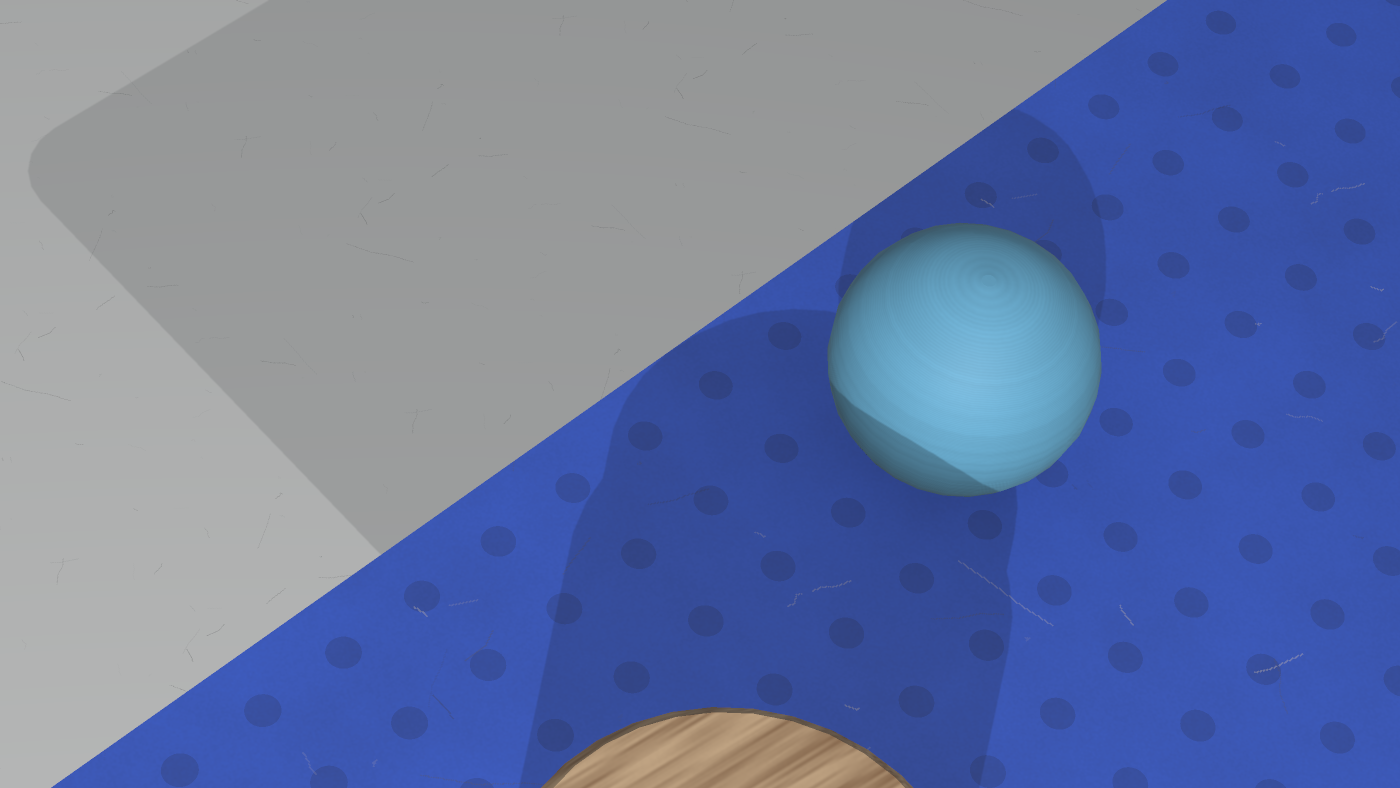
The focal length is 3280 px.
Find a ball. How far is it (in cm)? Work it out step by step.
Location: (964, 359)
Edge pixels: (868, 456), (1061, 263)
Apparent span = √((1061 − 868)² + (456 − 263)²) = 273 px
Real span ≈ 5.6 cm
Distance = focal length × real span / apparent span = 3280 × 5.6 / 273 = 67.3 cm
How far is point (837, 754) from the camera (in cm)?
52.5
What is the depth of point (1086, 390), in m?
0.667
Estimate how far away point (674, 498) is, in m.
0.688
